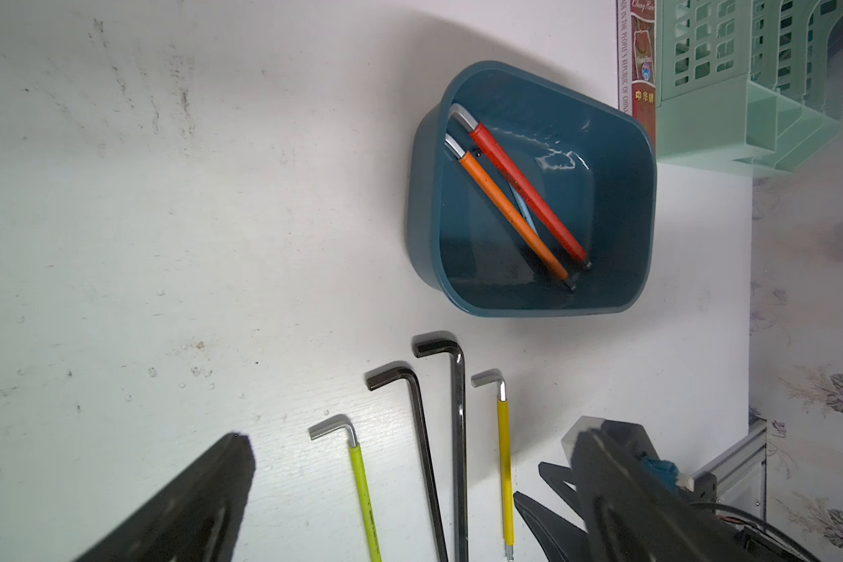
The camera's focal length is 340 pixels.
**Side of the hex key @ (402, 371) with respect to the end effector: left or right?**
left

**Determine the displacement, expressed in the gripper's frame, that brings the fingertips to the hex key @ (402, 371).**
left: 0.4 inches / down: 4.6 inches / forward: 5.7 inches

